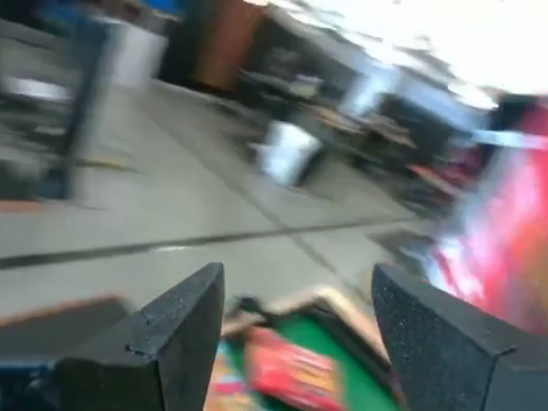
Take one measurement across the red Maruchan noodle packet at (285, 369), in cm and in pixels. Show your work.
Physical span ~ 14.9 cm
Edge pixels: (245, 352), (341, 393)
Span in the image = sqrt((341 - 245)**2 + (393 - 352)**2) = 104 px
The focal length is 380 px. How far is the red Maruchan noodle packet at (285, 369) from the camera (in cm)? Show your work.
Distance = focal length * physical span / span in the image = 380 * 14.9 / 104 = 54.4 cm
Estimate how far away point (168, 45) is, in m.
4.933
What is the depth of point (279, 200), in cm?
393.5
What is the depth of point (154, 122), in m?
4.116
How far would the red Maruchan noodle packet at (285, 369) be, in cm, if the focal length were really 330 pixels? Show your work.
Distance = focal length * physical span / span in the image = 330 * 14.9 / 104 = 47.3 cm
